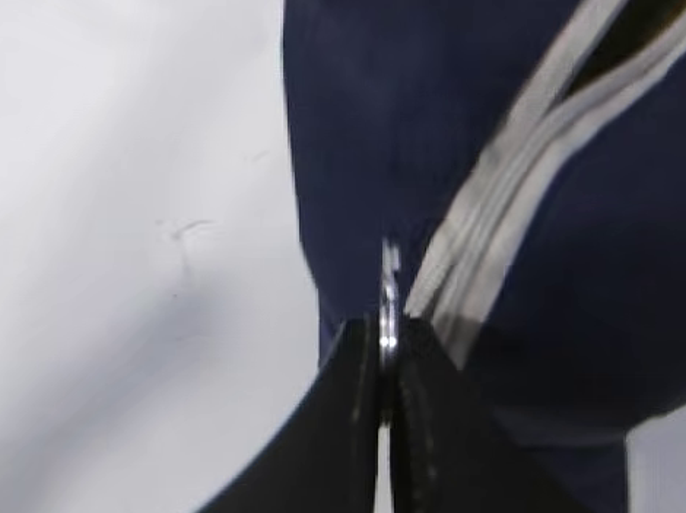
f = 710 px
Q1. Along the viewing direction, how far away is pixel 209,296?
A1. The camera is 0.354m from pixel 209,296.

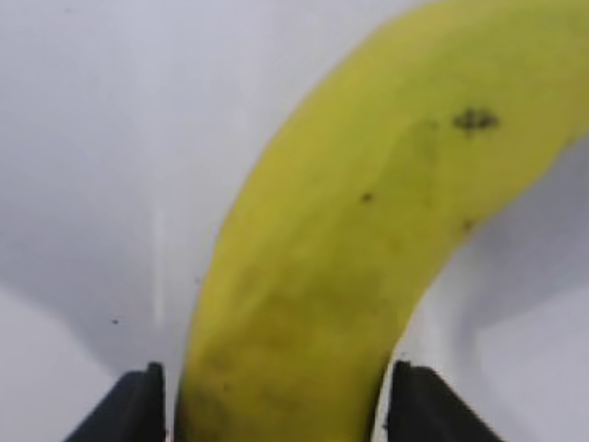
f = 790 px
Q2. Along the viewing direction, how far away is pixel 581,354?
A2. The camera is 0.138m from pixel 581,354.

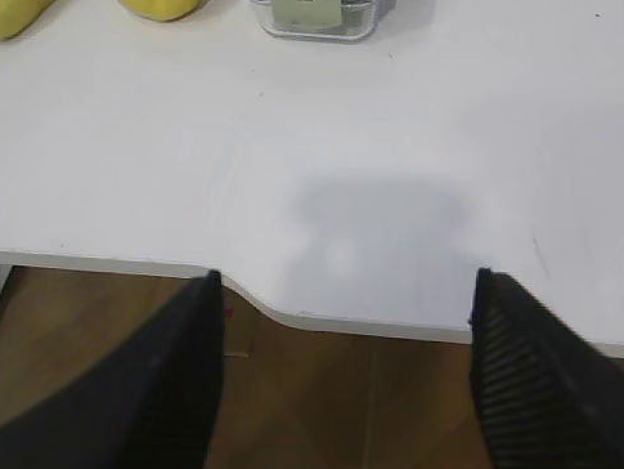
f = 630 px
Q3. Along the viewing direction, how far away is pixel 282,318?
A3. The camera is 0.338m from pixel 282,318.

